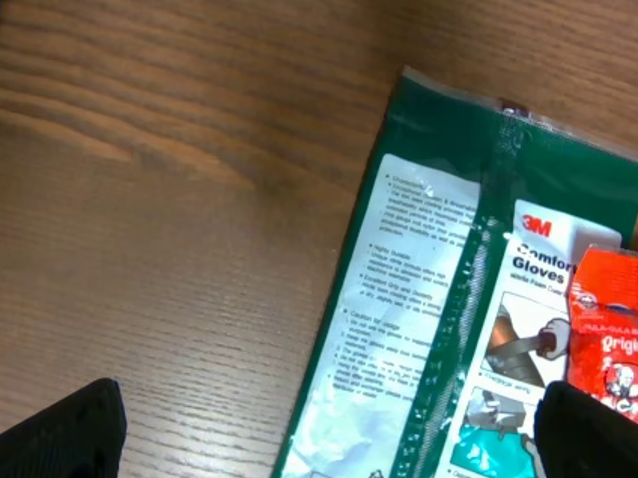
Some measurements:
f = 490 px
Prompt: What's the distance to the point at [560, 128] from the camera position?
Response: ~25.4 centimetres

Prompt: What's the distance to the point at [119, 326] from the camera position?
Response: ~24.2 centimetres

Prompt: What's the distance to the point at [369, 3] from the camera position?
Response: ~25.2 centimetres

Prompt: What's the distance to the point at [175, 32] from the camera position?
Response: ~24.7 centimetres

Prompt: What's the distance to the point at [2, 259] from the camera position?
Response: ~24.0 centimetres

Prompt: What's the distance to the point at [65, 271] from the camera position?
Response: ~24.1 centimetres

